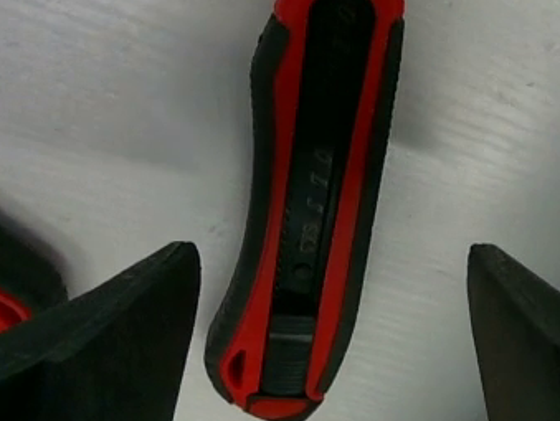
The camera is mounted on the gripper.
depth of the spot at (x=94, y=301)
The camera is 109 millimetres from the spot at (x=94, y=301).
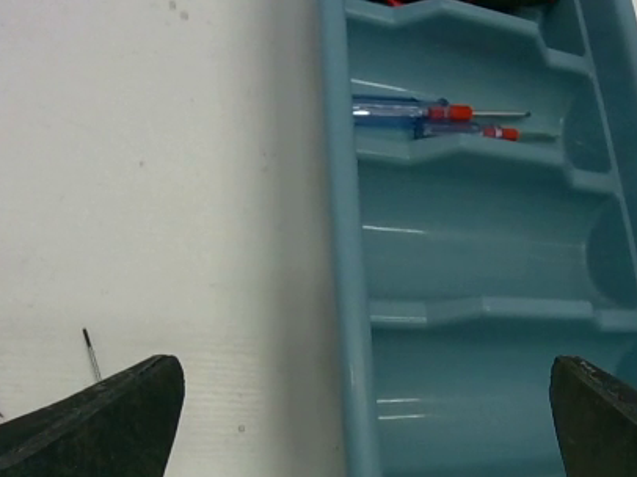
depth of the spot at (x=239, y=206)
The camera is 438 millimetres from the spot at (x=239, y=206).
